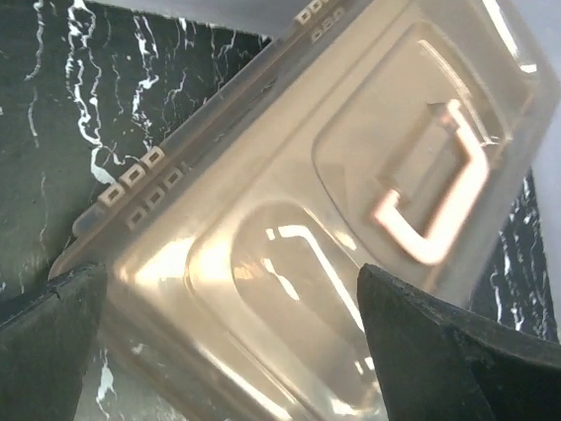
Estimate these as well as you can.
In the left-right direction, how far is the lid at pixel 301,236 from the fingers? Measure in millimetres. 37 mm to the right.
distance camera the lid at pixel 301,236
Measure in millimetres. Roughly 229 mm.
